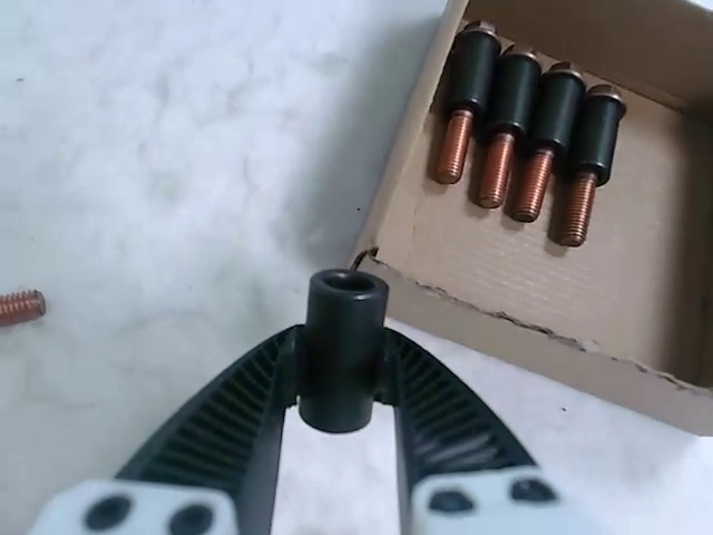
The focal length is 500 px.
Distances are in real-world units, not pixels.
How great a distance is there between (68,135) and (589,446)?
8.64 inches

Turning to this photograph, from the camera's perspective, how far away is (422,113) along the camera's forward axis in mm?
153

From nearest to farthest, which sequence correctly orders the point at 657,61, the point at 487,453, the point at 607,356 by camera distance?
the point at 487,453 → the point at 607,356 → the point at 657,61

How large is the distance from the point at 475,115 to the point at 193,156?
0.11 metres

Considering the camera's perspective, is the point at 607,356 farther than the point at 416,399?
Yes

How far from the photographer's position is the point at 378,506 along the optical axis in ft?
0.53

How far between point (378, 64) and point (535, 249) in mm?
104

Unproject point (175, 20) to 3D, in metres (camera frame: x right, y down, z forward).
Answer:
(-0.080, -0.102, 0.209)

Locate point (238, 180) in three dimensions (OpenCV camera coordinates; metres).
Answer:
(-0.049, -0.033, 0.190)

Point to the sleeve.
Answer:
(340, 385)

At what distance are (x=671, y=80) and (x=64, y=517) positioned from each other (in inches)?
10.42

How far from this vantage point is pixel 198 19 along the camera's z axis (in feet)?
0.69

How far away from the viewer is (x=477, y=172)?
0.21 metres

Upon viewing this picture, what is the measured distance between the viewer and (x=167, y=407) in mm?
161

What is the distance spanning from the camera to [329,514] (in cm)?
15.8

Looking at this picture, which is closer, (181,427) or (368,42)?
(181,427)

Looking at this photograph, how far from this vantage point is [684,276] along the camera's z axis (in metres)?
0.21

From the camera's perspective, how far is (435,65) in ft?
0.54
